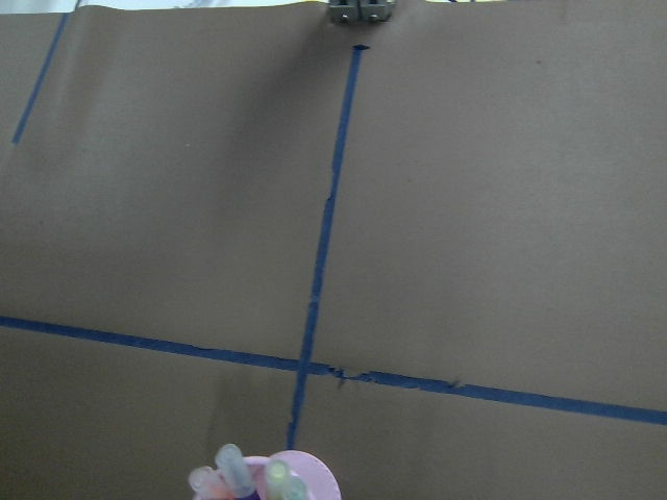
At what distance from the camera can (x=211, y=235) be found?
48.4 centimetres

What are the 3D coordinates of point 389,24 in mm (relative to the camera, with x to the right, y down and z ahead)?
(59, -244, 525)

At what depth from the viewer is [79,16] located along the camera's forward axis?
616mm

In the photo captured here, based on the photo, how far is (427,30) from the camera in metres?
0.513

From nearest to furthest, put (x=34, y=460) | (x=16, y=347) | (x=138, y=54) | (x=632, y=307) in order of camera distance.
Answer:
(x=632, y=307)
(x=34, y=460)
(x=16, y=347)
(x=138, y=54)

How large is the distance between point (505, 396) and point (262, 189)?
0.971 feet

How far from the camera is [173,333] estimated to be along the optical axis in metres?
0.458

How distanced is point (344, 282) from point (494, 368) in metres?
0.147

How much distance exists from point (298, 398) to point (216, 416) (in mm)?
76

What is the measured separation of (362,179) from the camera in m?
0.473

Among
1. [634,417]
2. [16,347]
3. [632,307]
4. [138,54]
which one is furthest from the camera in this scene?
[138,54]

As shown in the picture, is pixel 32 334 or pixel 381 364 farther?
pixel 32 334

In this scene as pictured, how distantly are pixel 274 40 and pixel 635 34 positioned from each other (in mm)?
372

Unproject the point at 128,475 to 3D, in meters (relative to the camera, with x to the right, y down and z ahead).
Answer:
(-0.182, 0.200, 0.424)

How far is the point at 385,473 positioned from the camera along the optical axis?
1.271ft

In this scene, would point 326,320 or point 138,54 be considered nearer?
point 326,320

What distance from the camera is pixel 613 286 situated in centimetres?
40.1

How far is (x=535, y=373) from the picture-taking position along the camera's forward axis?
15.38 inches

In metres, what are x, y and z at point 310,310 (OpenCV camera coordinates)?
(-0.023, 0.057, 0.441)

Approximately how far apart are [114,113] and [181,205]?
15.8cm

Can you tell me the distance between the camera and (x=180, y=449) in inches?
16.64

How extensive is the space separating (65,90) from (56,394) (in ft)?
1.176

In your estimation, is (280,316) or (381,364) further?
(280,316)
